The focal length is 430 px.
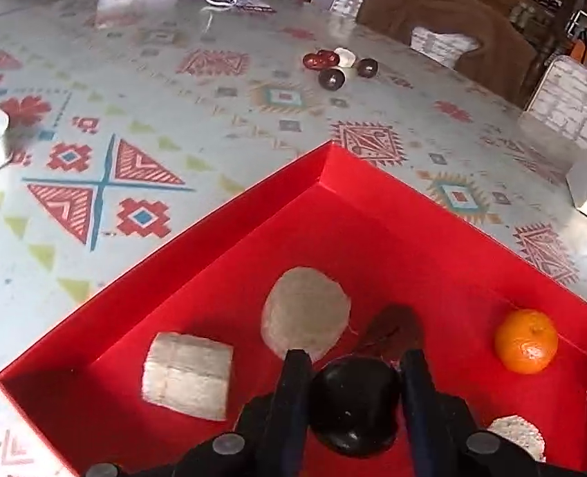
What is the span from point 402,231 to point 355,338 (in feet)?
0.306

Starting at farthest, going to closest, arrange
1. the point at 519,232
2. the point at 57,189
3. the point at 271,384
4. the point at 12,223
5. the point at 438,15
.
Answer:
the point at 438,15 > the point at 519,232 > the point at 57,189 > the point at 12,223 > the point at 271,384

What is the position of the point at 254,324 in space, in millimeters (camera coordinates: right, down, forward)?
(-18, 39, 194)

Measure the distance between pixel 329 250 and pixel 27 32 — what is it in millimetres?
442

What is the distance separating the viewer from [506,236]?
12.40 inches

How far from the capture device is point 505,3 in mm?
2903

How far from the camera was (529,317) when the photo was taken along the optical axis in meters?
0.199

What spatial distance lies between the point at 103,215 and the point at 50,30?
339mm

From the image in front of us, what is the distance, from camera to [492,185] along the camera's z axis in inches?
14.72

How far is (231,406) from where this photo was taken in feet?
0.527

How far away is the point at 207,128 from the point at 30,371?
0.231 metres

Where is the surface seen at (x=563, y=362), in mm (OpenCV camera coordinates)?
(168, 79, 220)

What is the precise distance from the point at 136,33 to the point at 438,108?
1.235ft

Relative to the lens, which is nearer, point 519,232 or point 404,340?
point 404,340

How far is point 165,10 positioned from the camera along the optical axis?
512 millimetres

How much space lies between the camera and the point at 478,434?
76 mm

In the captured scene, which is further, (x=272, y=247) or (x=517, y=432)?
(x=272, y=247)

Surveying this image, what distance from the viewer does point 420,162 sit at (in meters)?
0.364

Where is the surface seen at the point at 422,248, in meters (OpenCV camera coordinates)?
(0.082, 0.006, 0.264)

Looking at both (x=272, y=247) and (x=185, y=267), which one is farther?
(x=272, y=247)

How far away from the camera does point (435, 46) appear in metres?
0.825

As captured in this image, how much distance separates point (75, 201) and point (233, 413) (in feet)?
0.496

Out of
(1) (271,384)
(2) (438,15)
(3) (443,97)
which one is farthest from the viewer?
(2) (438,15)
